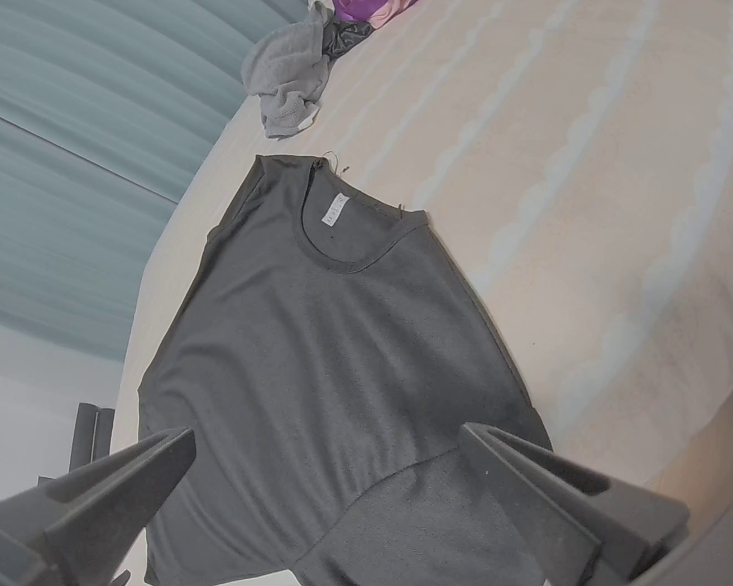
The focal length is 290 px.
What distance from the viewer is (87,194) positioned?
1.11m

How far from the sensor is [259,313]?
0.28 meters

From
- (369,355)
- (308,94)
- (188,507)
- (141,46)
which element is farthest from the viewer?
(141,46)

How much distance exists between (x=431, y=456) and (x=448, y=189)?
162mm

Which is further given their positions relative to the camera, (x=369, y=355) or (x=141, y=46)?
(x=141, y=46)

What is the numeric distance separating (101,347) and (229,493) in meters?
2.63

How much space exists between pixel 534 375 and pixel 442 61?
288 millimetres

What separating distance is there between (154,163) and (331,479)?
1753mm

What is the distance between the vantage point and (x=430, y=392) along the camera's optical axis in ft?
0.49

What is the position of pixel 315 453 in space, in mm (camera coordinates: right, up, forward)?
(-32, -109, 180)

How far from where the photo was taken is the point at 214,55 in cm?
103.6

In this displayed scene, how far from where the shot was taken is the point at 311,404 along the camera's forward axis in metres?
0.20

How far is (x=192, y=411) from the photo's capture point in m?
0.31

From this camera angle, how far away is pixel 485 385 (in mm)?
133

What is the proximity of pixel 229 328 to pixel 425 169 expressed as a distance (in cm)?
26.8

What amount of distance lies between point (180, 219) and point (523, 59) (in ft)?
3.58

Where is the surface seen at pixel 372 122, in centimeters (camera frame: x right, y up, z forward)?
(1.0, 17.9, 28.0)

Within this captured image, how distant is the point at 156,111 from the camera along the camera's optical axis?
1069mm

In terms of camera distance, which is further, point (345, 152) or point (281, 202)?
point (281, 202)

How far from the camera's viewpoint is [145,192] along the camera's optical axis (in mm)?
1295

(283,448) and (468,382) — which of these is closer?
(468,382)

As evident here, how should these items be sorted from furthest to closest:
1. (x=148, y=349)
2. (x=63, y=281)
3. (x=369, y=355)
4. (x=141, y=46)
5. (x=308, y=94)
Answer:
(x=63, y=281) > (x=141, y=46) > (x=148, y=349) > (x=308, y=94) > (x=369, y=355)

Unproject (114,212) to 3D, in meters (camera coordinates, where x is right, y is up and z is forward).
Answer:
(-1.455, 0.479, 1.262)
